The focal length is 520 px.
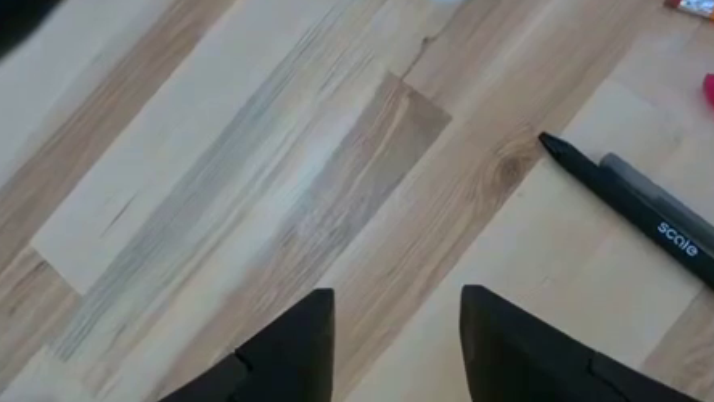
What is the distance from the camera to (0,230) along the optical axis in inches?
10.64

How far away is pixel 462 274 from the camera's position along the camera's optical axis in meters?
0.24

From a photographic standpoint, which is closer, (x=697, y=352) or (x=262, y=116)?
(x=697, y=352)

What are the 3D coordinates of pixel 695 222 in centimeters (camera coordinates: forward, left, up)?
(22.4, -14.6, -0.9)

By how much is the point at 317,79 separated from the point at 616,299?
0.17 meters

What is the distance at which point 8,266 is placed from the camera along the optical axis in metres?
0.27

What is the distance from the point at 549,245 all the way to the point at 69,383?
0.24 metres

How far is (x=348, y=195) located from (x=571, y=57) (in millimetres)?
125

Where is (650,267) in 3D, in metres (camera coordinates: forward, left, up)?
(0.226, -0.128, -0.029)

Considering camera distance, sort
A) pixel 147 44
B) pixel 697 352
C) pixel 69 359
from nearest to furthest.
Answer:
1. pixel 697 352
2. pixel 69 359
3. pixel 147 44

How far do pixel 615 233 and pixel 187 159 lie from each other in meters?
0.21

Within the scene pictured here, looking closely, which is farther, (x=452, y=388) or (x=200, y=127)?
(x=200, y=127)

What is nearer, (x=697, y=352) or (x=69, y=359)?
(x=697, y=352)

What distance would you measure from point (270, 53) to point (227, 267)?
0.11 m

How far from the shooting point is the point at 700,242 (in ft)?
0.73

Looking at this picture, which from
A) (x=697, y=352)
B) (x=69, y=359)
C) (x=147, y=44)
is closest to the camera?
(x=697, y=352)

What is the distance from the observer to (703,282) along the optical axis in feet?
0.73

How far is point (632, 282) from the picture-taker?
22.6 centimetres

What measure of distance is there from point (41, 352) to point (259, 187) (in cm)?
13.8

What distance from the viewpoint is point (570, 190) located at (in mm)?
237

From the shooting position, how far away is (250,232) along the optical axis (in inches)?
9.95

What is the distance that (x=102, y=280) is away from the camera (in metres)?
0.26

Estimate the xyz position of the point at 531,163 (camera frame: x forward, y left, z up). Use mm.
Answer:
(242, -81, 17)
